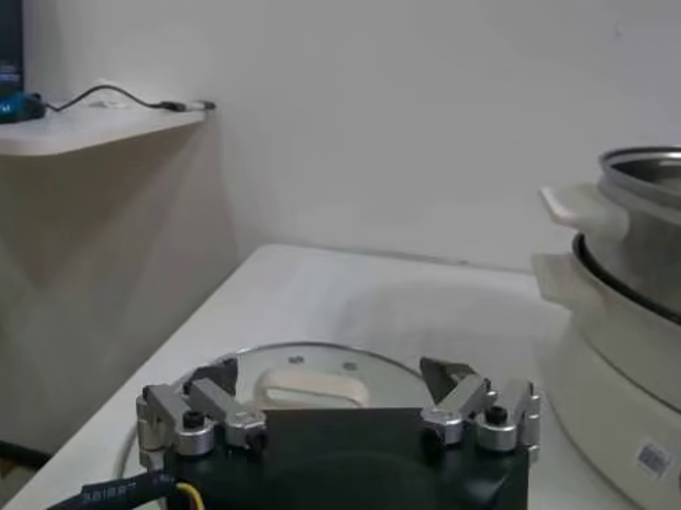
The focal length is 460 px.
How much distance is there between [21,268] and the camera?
0.938m

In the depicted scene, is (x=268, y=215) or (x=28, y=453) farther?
(x=28, y=453)

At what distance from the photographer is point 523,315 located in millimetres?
582

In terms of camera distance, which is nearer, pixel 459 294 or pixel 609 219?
pixel 609 219

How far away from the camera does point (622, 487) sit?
1.063ft

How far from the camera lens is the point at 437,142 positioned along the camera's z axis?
2.191ft

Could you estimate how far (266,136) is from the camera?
0.719 m

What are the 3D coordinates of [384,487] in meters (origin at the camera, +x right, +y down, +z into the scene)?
(0.013, 0.070, 0.137)

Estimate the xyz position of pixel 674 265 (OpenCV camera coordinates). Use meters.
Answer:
(0.193, 0.006, 0.277)

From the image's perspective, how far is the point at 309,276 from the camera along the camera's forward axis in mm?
654

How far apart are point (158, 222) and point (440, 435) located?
76.4 centimetres

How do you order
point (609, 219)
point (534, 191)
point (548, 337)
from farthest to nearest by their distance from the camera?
point (534, 191) > point (548, 337) > point (609, 219)

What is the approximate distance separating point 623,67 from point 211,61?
56.5 centimetres

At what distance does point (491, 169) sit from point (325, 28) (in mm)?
310

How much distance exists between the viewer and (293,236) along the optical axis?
768 millimetres

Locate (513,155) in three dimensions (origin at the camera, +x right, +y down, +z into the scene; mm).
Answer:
(239, -138, 652)

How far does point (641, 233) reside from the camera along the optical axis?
296 mm

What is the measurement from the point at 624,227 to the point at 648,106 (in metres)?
0.392

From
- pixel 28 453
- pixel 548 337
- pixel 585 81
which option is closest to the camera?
pixel 548 337

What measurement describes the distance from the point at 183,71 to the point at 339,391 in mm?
604

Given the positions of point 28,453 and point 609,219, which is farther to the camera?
point 28,453

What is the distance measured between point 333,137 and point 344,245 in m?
0.174

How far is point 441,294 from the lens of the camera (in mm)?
624
